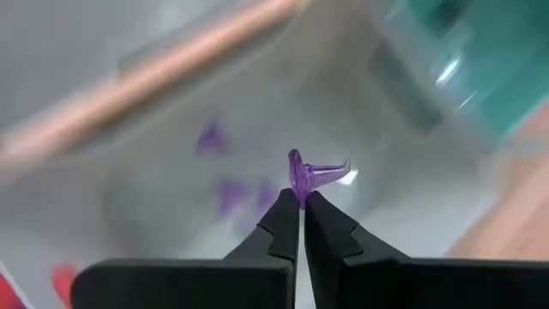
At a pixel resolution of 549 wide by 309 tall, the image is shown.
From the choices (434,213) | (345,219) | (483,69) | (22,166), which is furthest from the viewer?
(483,69)

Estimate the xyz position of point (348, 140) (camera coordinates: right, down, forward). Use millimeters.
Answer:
(55, -12, 210)

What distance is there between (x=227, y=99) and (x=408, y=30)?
166 millimetres

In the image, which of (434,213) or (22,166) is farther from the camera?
(434,213)

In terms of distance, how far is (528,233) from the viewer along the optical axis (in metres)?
0.230

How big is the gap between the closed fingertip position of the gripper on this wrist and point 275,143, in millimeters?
94

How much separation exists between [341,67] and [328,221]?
170mm

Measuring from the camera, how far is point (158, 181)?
0.177 m

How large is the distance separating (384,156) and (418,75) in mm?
77

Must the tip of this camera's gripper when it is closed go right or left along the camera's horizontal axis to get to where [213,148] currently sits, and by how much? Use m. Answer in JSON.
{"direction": "left", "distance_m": 0.052}

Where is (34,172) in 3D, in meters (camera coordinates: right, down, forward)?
(-0.146, 0.010, 0.166)

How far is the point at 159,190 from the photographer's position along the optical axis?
17.7 centimetres

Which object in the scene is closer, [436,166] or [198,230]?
[198,230]

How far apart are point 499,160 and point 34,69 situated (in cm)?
35.9

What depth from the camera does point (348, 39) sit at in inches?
8.72

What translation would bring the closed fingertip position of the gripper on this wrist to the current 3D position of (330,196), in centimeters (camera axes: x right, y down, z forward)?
(2.9, 0.9, 9.2)

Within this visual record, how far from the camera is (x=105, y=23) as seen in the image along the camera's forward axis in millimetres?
191

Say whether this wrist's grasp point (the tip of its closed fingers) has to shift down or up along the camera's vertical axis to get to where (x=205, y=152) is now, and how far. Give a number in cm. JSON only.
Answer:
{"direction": "up", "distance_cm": 2.2}

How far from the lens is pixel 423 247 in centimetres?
21.1

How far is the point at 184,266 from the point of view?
34mm

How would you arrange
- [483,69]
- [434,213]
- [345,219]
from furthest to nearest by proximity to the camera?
[483,69], [434,213], [345,219]

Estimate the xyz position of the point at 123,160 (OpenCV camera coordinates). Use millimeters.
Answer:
(-97, 3, 174)

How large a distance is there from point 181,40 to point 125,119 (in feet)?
0.226

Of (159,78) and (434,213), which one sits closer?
(159,78)

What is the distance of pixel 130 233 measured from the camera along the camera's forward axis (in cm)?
16.8

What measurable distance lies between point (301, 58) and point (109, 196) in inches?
6.37

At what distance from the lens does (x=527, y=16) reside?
251mm
